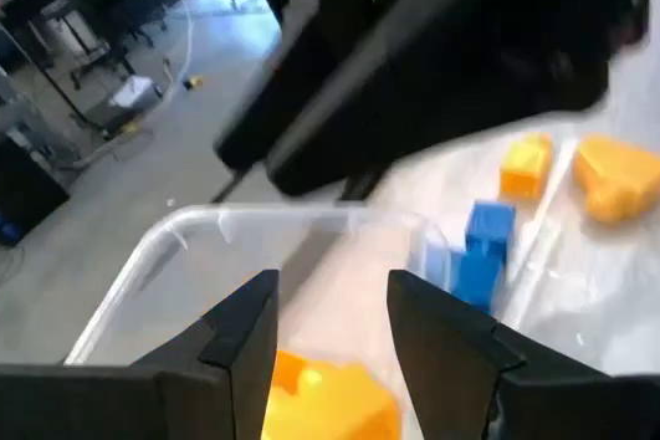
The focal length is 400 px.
> Which way should I push the yellow block seen at (528, 158) to get it farther from the orange block seen at (338, 407): left or right, from the camera's view?
right
> Seen from the reverse side of a transparent slide of this photo, which side of the yellow block seen at (528, 158) is the orange block seen at (338, 407) on: right or left?
right
> Sliding a ruler held flat across the picture from its bottom edge upward, which of the yellow block seen at (528, 158) or the orange block seen at (338, 407) does the ruler reach first?
the orange block
> With y measured upward from the image's bottom edge, which of the orange block seen at (338, 407) or the blue block seen at (490, 224) comes first when sorting by y descending?
the blue block
